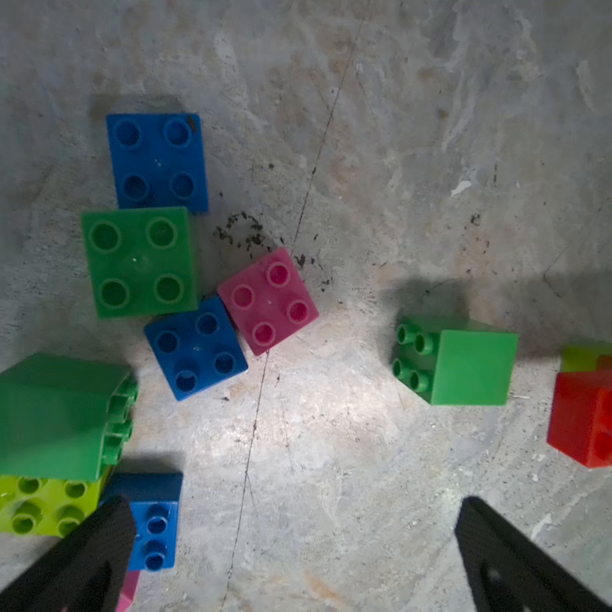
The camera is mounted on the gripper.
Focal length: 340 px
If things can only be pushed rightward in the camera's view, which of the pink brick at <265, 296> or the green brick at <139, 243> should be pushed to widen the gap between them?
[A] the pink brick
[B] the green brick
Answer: A
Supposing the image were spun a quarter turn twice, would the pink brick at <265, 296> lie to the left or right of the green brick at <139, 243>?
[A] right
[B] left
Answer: B
